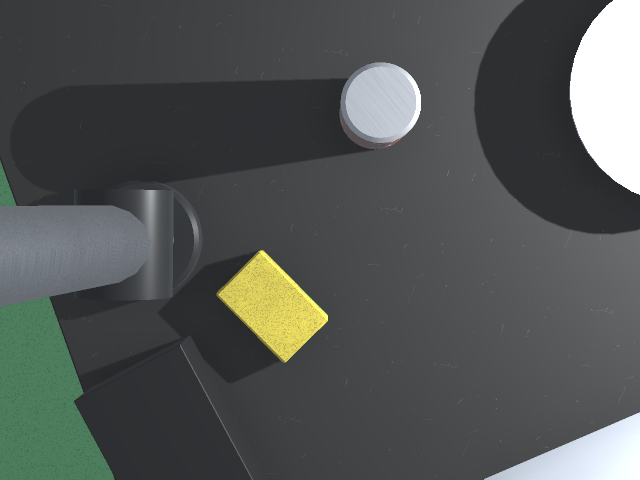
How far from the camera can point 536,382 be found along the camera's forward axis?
1.07 metres

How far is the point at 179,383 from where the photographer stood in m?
1.00

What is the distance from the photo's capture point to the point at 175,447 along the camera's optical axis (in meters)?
1.00

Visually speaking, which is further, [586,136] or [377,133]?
[586,136]

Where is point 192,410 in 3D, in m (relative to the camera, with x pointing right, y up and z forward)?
(-0.111, -0.148, 1.003)

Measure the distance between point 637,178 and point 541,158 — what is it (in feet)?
0.29

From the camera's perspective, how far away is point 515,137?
1065 mm

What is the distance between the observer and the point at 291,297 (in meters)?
1.04

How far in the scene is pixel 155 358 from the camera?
3.285 ft

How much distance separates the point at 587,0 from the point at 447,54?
13.7cm

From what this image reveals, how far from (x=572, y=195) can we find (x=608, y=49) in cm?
13.6

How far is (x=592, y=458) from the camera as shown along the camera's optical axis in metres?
1.00

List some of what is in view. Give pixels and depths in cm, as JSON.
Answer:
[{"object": "can", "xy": [379, 105], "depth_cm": 94.4}]

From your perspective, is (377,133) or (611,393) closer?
(377,133)

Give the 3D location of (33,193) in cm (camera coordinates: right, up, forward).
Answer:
(-26.5, 4.3, 107.1)

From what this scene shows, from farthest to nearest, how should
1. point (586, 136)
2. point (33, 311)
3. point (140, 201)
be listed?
point (33, 311), point (586, 136), point (140, 201)

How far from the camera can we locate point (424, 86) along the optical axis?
106.5cm

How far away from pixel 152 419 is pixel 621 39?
0.54 m
